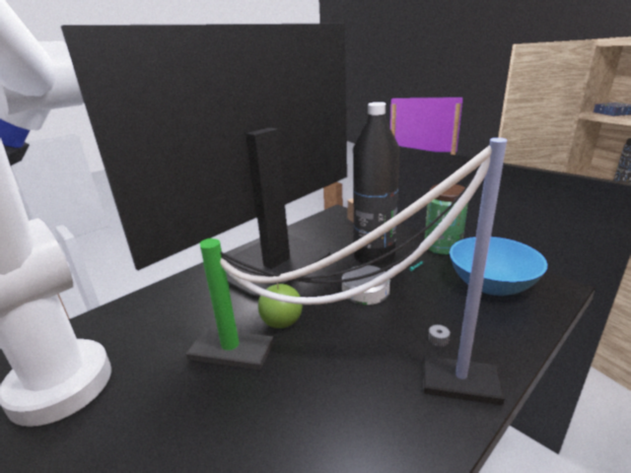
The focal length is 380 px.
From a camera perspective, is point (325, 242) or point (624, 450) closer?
point (325, 242)

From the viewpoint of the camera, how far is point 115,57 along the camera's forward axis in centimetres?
49.1

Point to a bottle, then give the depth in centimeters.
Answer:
(375, 185), 71.4 centimeters

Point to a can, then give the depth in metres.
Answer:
(370, 296), 0.660 metres

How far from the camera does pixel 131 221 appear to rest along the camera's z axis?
56.2cm

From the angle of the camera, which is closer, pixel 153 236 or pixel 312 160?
pixel 153 236

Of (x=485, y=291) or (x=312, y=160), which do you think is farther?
(x=312, y=160)

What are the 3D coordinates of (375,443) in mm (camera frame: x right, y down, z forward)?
(68, 238, 441)

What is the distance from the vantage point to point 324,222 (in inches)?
39.18

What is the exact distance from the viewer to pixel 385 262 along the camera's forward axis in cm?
79.3

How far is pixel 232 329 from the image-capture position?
1.831ft

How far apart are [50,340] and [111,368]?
116 mm

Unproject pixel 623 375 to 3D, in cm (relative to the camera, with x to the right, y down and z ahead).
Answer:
(111.9, 50.7, 139.7)

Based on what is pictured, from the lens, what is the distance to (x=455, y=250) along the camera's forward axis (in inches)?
28.72

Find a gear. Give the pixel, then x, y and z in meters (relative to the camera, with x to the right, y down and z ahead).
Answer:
(439, 335), at (0.184, 0.147, 0.572)

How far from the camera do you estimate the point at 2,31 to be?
392mm

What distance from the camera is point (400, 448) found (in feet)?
1.43

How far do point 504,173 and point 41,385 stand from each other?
3.483 ft

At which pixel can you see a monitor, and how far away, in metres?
(215, 131), 0.629 metres

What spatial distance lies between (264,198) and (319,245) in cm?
20.0

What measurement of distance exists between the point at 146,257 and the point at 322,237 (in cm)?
42.6
